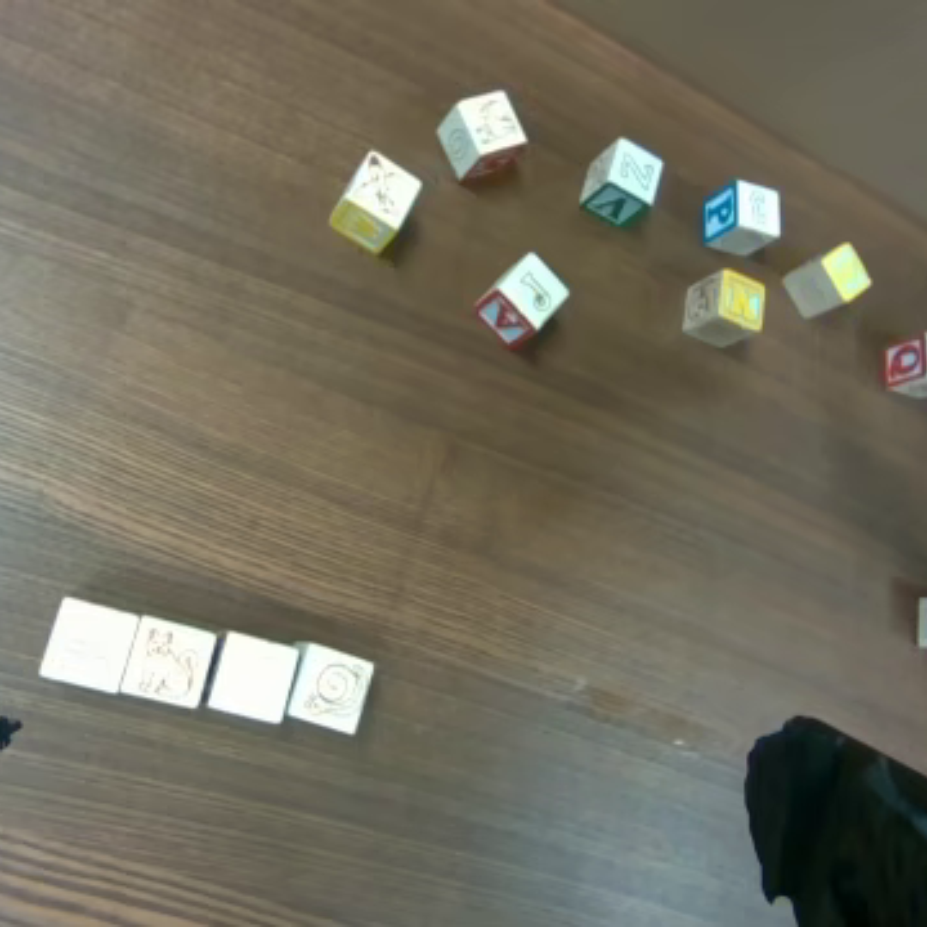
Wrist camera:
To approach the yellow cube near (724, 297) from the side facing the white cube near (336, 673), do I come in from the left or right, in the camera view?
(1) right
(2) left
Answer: (2)
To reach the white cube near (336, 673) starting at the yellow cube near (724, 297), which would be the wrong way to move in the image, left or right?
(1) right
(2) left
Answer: (1)
